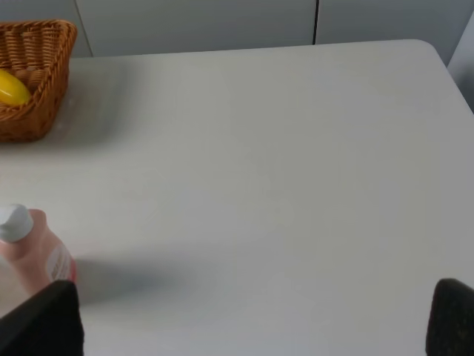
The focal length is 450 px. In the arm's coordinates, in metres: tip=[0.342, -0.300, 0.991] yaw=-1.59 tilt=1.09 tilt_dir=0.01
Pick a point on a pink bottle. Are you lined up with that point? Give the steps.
Pink bottle: at (29, 255)
Spot straight below the gripper: below the picture
Gap right in the picture ≈ -0.166 m
Gap up in the picture ≈ 0.127 m
Picture right, in the arm's axes = (cos(yaw), sin(yaw)) = (cos(-1.59), sin(-1.59)) = (-0.019, -1.000)
Picture up, in the arm's axes = (-sin(yaw), cos(yaw)) = (1.000, -0.019)
Move = gap right * picture right + gap up * picture up = -0.166 * (-0.019, -1.000) + 0.127 * (1.000, -0.019) = (0.130, 0.164) m
Target = tip + move = (0.342, -0.300) + (0.130, 0.164) = (0.472, -0.136) m
Distance to move = sqrt(0.130^2 + 0.164^2) = 0.209 m
Lined up (within 0.02 m)? 0.209 >= 0.02, so no
